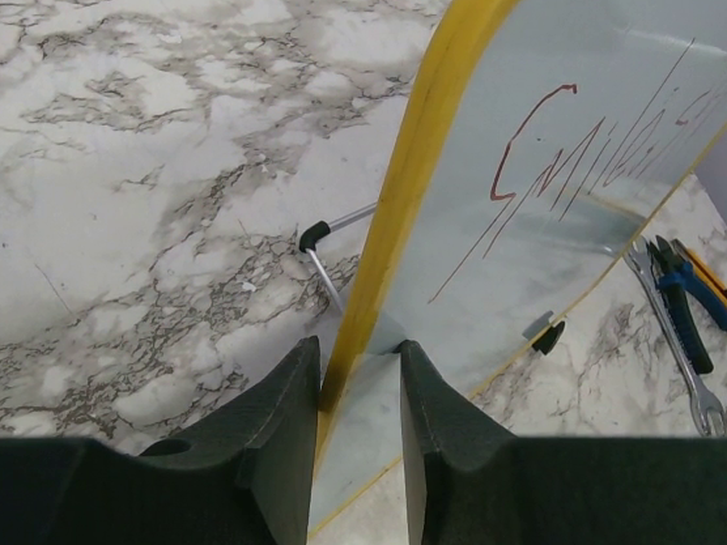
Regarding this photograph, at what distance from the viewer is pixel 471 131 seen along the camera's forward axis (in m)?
0.09

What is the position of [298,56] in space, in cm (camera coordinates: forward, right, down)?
(40.1, -5.0, -16.6)

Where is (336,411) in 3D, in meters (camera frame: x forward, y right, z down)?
(0.146, -0.008, 0.040)

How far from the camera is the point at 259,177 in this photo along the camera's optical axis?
347 millimetres

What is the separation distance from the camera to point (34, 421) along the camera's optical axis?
242 mm

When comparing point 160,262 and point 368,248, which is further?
point 160,262

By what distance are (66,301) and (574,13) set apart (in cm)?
26.5

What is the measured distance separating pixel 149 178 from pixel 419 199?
26.0cm

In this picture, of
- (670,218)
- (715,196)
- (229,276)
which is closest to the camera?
(229,276)

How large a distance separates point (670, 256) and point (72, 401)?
56.7cm

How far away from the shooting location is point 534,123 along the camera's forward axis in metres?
0.11

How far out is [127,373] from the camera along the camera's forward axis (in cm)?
26.8

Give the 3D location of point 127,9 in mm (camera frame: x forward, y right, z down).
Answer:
(344, -155, -172)

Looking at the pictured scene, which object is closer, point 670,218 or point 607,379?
point 607,379

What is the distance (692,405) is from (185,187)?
51.4 cm

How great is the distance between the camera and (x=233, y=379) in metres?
0.29

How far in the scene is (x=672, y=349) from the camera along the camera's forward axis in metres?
0.51

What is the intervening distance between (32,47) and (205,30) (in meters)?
0.11

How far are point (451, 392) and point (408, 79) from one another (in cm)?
40.5

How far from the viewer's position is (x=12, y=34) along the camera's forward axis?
30.2 centimetres

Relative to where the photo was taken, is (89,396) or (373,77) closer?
(89,396)

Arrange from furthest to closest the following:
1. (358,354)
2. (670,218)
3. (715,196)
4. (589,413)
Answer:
(715,196)
(670,218)
(589,413)
(358,354)

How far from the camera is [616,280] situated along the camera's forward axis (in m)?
0.51
